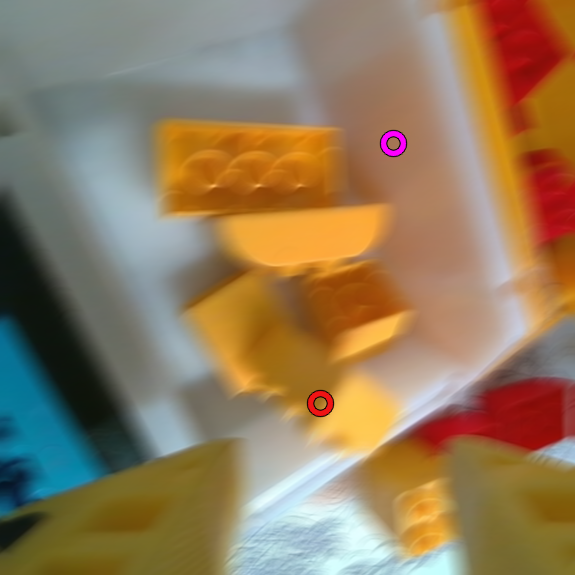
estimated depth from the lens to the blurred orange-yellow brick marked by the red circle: 15 cm
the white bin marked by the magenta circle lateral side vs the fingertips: right
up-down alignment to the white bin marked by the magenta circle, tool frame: 5 cm up
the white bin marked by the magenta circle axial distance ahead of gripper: 10 cm
